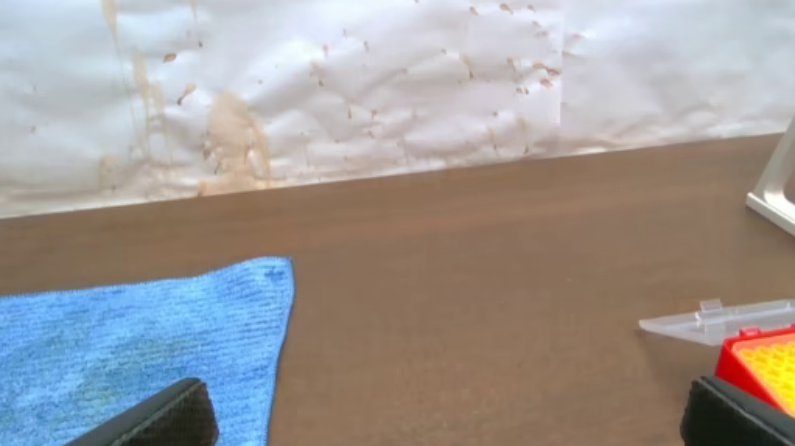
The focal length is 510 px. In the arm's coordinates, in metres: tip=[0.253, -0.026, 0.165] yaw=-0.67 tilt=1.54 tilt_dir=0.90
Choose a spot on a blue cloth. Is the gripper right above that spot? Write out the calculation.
Blue cloth: at (61, 355)
Going straight down, the gripper lands: below the image
Gap right in the image ≈ -0.291 m
Gap up in the image ≈ 0.187 m
Image right, in the arm's axes = (cos(yaw), sin(yaw)) = (cos(-0.67), sin(-0.67)) = (0.784, -0.621)
Image up, in the arm's axes = (-sin(yaw), cos(yaw)) = (0.621, 0.784)
Move = gap right · image right + gap up · image up = -0.291 · (0.784, -0.621) + 0.187 · (0.621, 0.784) = (-0.112, 0.327) m
Target = tip + move = (0.253, -0.026) + (-0.112, 0.327) = (0.141, 0.301) m
Distance to move = √((-0.112)² + 0.327²) = 0.346 m
Lined up (within 0.02 m)? 0.346 ≥ 0.02, so no
